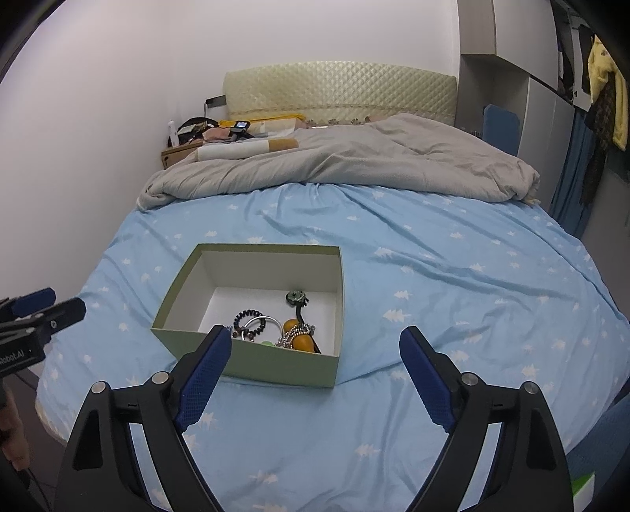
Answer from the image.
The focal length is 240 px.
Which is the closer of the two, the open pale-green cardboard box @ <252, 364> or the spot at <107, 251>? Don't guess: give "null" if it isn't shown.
open pale-green cardboard box @ <252, 364>
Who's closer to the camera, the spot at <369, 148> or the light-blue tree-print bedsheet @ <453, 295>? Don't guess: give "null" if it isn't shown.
light-blue tree-print bedsheet @ <453, 295>
